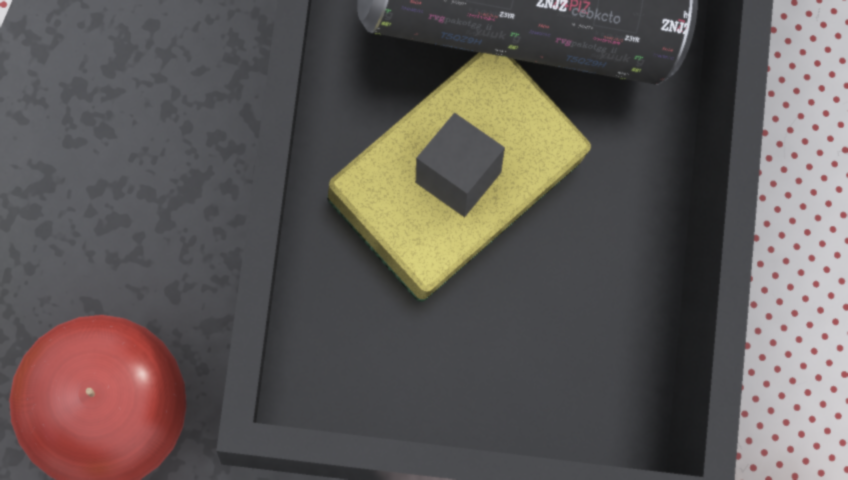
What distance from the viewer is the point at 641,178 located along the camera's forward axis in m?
0.821

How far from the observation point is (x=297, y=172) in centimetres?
80.9

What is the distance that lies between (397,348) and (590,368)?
8.3 cm

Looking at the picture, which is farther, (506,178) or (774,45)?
(774,45)

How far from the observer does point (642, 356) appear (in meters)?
0.807

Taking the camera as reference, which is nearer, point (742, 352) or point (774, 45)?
point (742, 352)

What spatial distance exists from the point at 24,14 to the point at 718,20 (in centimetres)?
30.1

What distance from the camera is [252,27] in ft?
2.699

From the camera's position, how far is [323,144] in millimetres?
812

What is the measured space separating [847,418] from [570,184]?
0.515 feet

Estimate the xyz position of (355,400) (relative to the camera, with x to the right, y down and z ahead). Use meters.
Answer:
(-0.029, 0.068, 0.793)

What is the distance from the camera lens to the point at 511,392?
0.799m

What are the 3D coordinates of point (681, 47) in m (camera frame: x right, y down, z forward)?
(0.106, -0.079, 0.772)

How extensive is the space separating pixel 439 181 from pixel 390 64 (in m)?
0.086

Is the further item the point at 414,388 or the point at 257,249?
the point at 414,388

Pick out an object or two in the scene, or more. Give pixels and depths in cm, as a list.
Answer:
- sponge (420, 218): 77.8 cm

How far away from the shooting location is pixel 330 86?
818mm

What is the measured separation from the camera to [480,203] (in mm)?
781
